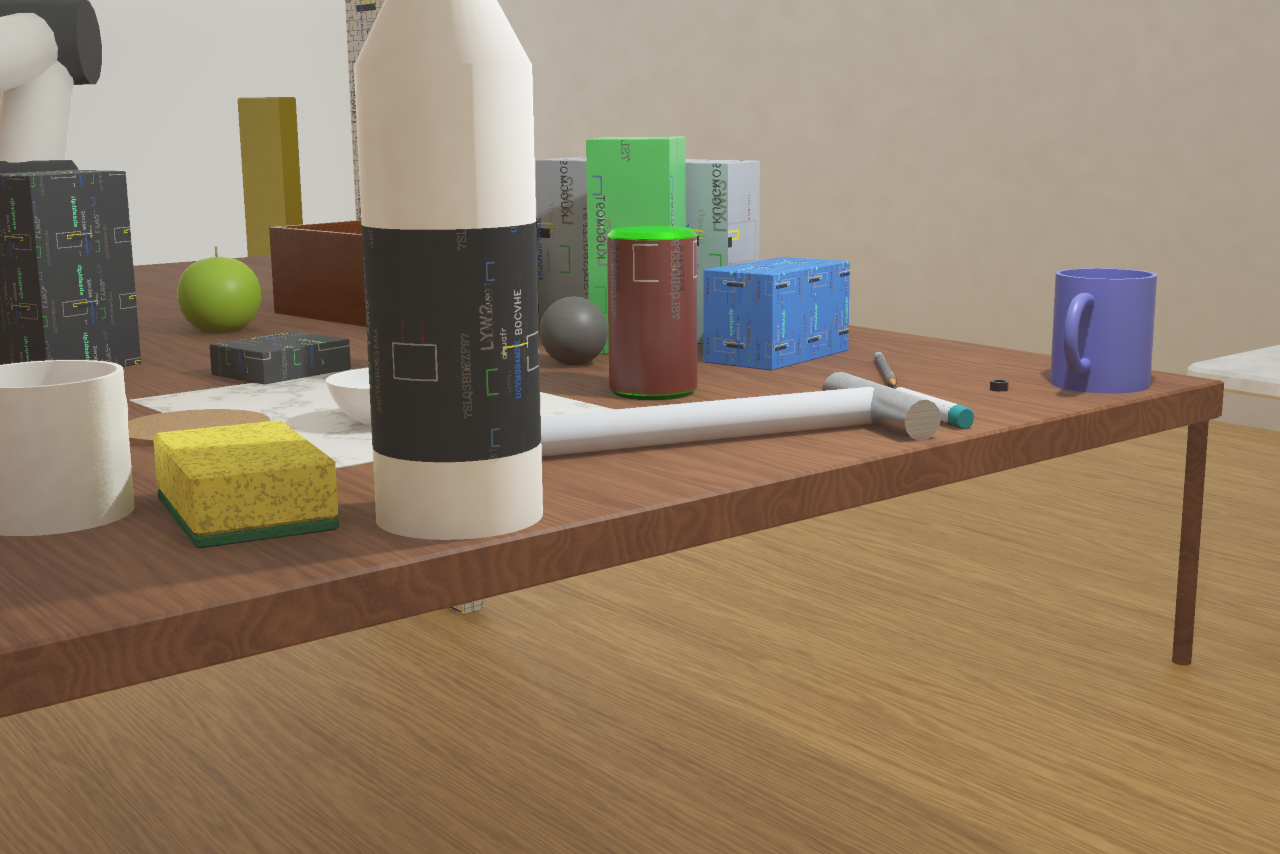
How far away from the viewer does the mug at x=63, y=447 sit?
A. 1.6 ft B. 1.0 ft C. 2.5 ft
C. 2.5 ft
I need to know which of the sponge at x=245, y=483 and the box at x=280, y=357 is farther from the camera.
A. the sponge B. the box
B. the box
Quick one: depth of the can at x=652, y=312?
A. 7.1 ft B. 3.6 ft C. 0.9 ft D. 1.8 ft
B. 3.6 ft
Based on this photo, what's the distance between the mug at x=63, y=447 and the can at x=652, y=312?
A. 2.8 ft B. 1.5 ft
B. 1.5 ft
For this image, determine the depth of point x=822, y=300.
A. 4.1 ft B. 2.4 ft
A. 4.1 ft
